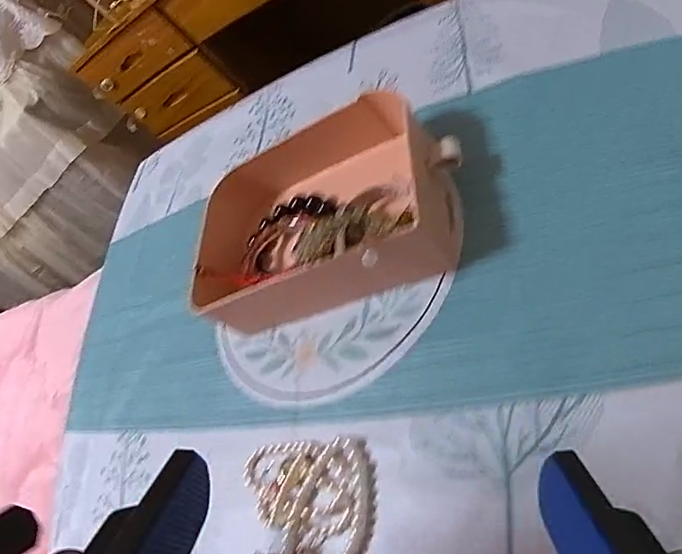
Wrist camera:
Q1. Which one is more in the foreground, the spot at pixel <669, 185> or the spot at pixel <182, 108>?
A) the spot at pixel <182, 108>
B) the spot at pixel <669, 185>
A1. B) the spot at pixel <669, 185>

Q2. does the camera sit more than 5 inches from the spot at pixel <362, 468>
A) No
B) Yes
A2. B) Yes

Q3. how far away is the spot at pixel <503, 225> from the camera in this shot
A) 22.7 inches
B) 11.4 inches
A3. B) 11.4 inches

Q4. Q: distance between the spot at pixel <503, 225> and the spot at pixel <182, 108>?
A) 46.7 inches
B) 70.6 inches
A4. A) 46.7 inches

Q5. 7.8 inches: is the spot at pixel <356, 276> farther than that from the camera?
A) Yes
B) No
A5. A) Yes

